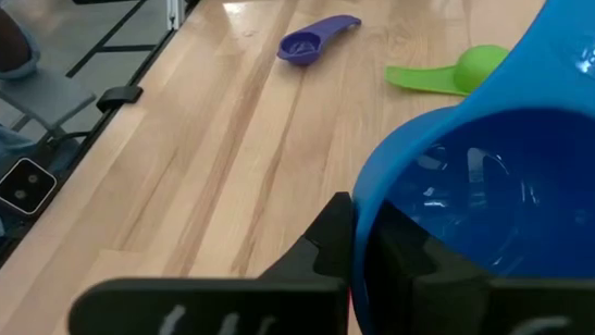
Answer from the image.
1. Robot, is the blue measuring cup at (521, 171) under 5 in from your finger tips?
yes
